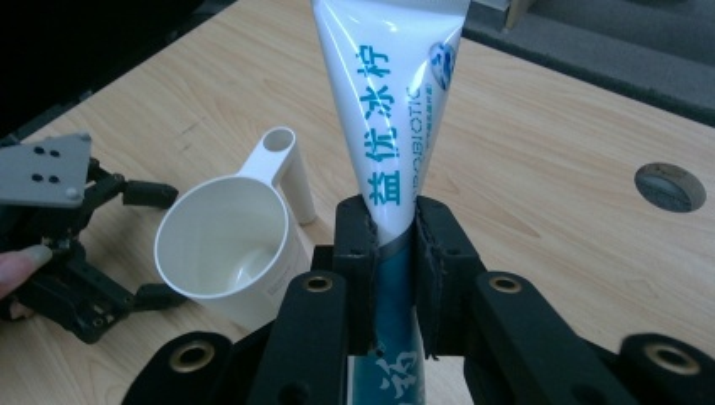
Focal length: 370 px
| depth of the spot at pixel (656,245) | 27.2 cm |
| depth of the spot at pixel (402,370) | 9.4 cm |
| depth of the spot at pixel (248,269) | 27.2 cm |
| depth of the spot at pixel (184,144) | 37.6 cm |
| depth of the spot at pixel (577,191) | 30.3 cm |
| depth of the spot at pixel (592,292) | 25.8 cm |
